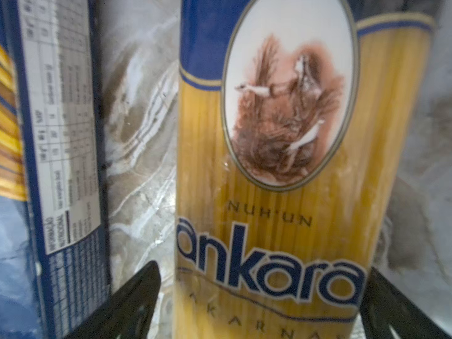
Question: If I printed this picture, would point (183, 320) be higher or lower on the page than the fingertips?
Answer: lower

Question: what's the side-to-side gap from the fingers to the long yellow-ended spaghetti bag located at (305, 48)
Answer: right by 1.3 centimeters

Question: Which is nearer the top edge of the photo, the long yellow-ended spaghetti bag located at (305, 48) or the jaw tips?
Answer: the long yellow-ended spaghetti bag located at (305, 48)

